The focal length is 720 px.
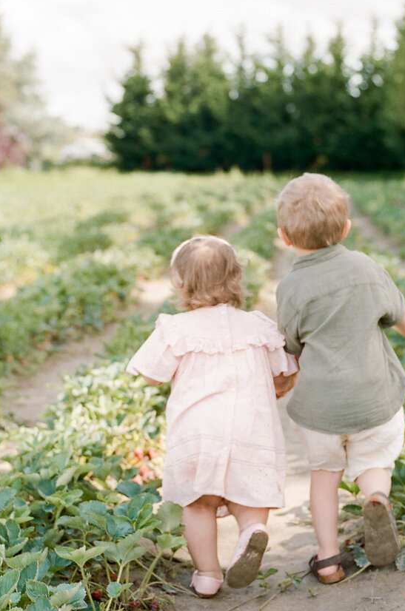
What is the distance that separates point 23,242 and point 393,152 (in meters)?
28.5

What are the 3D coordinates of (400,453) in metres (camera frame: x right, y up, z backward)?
(0.82, -0.61, -3.00)

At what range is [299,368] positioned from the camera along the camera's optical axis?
2.92 m

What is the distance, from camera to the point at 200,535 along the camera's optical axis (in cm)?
281

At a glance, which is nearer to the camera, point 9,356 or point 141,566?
point 141,566

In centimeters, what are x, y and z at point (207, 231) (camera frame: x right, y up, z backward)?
(9, 133, -1273)

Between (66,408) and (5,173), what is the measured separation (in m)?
33.4

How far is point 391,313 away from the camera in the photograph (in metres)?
2.84

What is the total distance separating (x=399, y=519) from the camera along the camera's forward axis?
9.52 feet

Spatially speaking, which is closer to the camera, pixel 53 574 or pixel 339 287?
pixel 53 574

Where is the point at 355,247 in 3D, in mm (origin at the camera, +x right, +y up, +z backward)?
(2108, 803, -9834)

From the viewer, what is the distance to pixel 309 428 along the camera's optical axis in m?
2.81

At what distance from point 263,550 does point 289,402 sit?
1.86ft

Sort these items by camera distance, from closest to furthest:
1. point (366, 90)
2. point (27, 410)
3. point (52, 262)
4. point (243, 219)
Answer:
point (27, 410) < point (52, 262) < point (243, 219) < point (366, 90)

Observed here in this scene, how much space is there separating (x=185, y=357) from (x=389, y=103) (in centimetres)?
3168

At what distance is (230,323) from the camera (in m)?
2.91

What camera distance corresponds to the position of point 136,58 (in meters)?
42.1

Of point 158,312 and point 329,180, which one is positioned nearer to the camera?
point 329,180

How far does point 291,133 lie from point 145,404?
115 ft

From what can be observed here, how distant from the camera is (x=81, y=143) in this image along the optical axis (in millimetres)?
61742

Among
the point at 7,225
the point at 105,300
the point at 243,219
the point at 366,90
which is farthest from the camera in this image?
the point at 366,90

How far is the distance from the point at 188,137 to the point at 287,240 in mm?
38589

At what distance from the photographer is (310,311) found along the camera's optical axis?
2.81 metres
